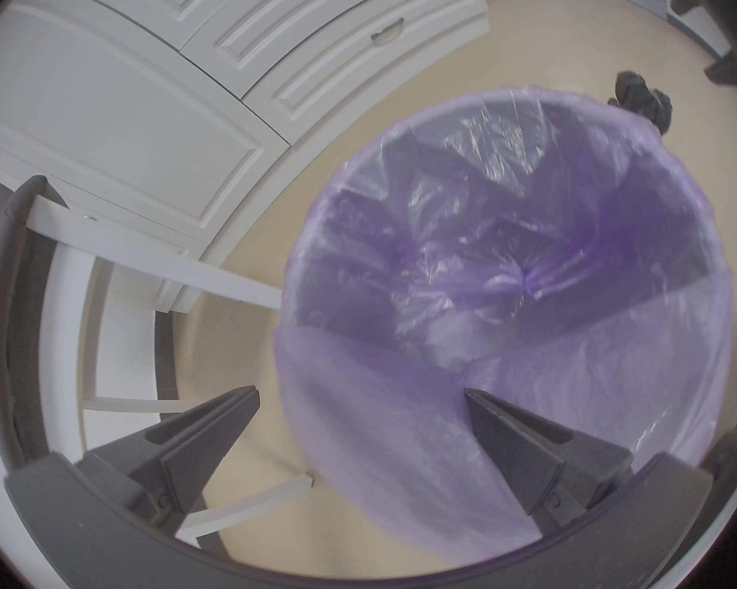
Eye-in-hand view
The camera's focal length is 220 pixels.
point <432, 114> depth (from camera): 11 cm
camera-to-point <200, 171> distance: 42 cm
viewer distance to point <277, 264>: 53 cm
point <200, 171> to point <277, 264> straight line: 33 cm
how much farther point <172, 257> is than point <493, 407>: 8 cm
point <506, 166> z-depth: 11 cm
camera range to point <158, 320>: 79 cm
